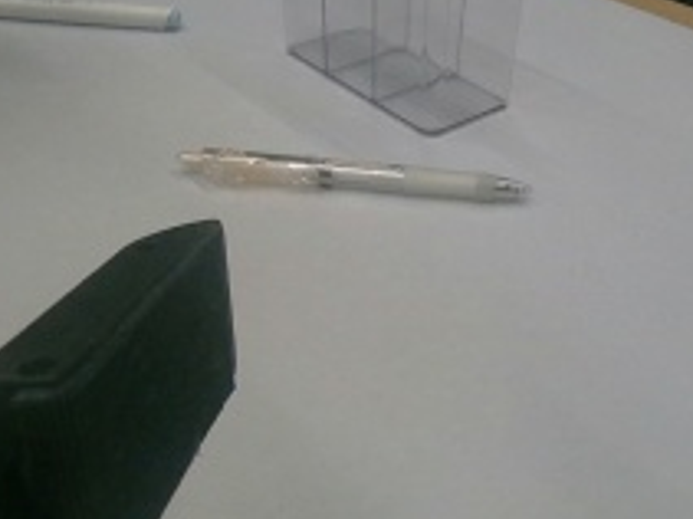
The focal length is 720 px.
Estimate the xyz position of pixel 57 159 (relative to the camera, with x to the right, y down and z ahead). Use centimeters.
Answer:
(-12.1, -4.3, 32.0)

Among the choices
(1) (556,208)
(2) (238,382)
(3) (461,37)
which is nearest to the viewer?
(2) (238,382)

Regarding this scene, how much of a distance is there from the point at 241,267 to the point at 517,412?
0.11 m

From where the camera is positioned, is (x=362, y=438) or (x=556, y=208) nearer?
(x=362, y=438)

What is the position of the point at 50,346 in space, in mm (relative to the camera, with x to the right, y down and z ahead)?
(-26, 8, 68)

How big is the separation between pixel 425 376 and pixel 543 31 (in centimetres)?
30.8

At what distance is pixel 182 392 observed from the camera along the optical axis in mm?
82

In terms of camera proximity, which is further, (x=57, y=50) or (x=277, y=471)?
(x=57, y=50)

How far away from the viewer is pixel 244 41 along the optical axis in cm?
42.0

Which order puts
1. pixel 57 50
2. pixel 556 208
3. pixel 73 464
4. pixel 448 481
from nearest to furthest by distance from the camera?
pixel 73 464
pixel 448 481
pixel 556 208
pixel 57 50

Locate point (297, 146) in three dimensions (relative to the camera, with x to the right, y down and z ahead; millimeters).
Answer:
(-21, -52, 330)

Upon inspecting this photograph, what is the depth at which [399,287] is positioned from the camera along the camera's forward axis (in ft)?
0.84

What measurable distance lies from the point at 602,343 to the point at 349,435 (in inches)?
3.58

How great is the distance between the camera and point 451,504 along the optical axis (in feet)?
0.62

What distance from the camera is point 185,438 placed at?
0.08 metres

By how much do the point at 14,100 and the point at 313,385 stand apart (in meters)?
0.23

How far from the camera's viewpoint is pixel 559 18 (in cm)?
46.6

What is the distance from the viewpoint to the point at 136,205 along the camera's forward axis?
0.964ft

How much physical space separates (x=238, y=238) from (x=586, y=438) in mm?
146

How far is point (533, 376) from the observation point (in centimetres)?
22.4

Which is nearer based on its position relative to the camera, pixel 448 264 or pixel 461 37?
pixel 448 264

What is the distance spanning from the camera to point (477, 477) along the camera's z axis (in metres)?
0.20

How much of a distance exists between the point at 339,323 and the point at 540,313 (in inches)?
2.73
